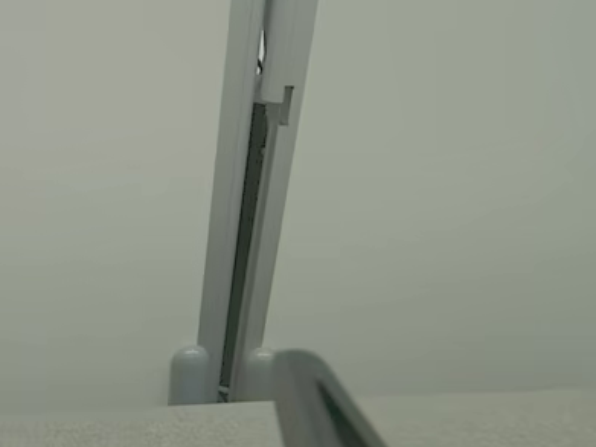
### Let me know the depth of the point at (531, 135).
791 millimeters

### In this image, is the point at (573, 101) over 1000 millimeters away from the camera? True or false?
false

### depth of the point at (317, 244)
761 millimeters

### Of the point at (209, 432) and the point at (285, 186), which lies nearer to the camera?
the point at (209, 432)

